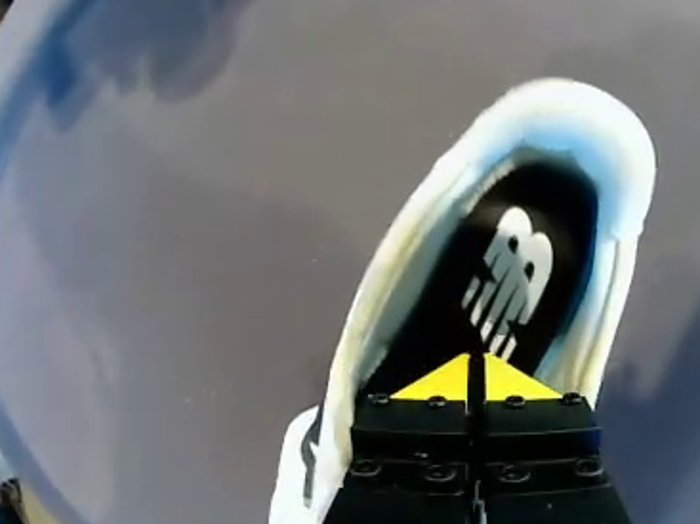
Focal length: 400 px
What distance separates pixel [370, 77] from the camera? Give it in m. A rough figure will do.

Approximately 0.20 meters.

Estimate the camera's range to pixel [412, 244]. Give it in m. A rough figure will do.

Approximately 0.11 meters.

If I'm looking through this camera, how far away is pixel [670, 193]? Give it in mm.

Roughly 162 millimeters from the viewpoint.

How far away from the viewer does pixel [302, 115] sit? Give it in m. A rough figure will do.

The camera is 0.21 meters from pixel [302, 115].

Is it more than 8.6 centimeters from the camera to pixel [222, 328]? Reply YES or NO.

YES

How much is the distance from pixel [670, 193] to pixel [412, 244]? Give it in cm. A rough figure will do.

About 16 centimeters, straight-line.

